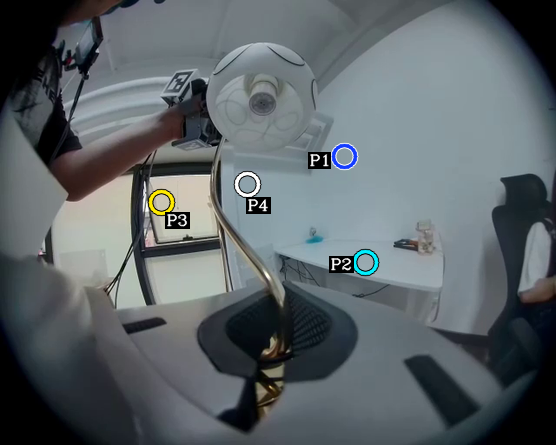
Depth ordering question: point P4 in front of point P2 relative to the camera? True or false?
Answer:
false
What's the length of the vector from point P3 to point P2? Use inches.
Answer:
72.4 inches
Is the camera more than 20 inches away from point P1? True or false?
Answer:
true
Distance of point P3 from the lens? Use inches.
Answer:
44.2 inches
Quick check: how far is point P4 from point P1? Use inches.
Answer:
38.0 inches
